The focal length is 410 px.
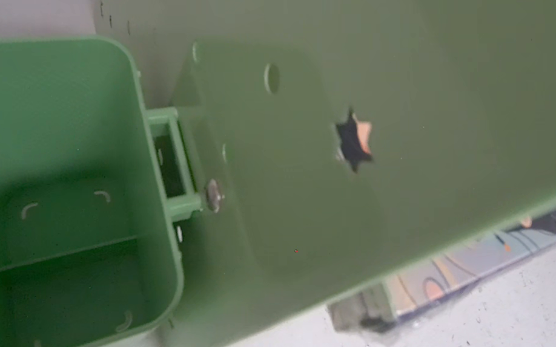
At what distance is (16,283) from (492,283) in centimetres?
30.3

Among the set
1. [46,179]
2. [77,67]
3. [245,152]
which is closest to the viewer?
[245,152]

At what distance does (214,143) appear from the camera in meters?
0.11

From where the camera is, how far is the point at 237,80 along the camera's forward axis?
0.09 metres

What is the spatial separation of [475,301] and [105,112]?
269 mm

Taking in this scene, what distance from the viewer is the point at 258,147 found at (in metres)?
0.09

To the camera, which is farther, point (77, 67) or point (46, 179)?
point (46, 179)

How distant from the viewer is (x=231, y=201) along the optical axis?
10.4 centimetres

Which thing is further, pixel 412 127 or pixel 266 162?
pixel 266 162

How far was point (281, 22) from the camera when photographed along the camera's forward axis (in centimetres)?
7.5

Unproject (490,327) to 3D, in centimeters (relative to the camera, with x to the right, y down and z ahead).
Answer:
(15.1, 10.2, 28.7)

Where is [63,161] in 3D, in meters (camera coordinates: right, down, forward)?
(-0.096, -0.005, 0.190)

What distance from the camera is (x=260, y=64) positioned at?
84 millimetres

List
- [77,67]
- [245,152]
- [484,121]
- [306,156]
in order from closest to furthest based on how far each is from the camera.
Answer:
[484,121], [306,156], [245,152], [77,67]

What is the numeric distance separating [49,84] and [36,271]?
7.9cm

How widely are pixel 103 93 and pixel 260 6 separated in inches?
3.80

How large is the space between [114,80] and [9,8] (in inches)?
6.11

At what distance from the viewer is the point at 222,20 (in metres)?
0.10

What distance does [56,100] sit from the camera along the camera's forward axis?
0.15 metres

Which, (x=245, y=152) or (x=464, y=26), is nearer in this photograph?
(x=464, y=26)

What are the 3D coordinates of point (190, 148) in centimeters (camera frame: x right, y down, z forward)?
(-2.6, -0.7, 12.6)

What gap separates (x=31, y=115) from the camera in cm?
15.8
